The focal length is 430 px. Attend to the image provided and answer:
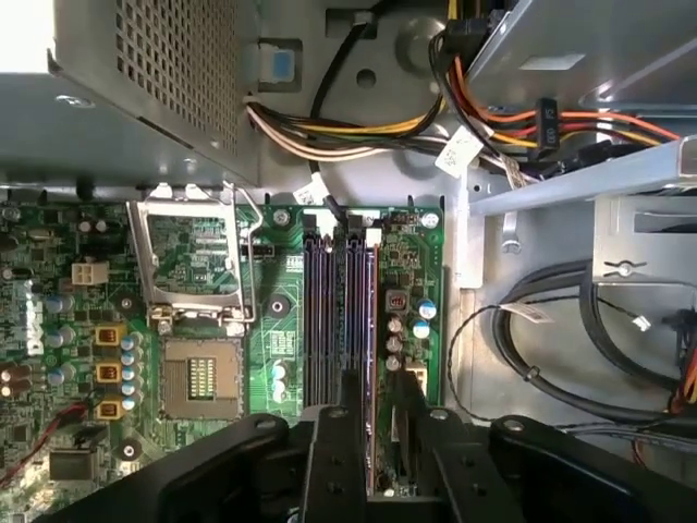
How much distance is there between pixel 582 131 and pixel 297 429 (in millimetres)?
177

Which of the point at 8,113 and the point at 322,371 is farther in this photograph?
the point at 322,371

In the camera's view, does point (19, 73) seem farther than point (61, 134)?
No

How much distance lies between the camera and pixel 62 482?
0.713 ft

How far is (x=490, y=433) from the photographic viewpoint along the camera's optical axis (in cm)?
10.7

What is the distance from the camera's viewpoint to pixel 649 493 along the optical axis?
0.076 m

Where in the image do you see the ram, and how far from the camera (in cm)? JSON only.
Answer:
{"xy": [369, 328], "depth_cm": 20.4}

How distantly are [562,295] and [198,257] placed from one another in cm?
19.0

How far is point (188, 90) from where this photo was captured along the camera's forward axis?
12.5 centimetres

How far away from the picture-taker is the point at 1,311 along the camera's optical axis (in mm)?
212

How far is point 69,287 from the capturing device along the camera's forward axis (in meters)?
0.206

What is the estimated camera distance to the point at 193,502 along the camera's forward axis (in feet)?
0.273

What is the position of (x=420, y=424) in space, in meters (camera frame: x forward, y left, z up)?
(0.111, -0.019, -0.041)

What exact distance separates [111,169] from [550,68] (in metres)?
0.169

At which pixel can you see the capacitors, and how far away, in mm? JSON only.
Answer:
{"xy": [420, 320], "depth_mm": 207}

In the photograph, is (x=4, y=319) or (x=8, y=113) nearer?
(x=8, y=113)

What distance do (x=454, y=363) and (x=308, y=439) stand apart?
13.5cm

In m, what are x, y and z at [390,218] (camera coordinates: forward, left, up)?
(0.208, -0.020, 0.023)

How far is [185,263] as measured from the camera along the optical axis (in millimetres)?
211
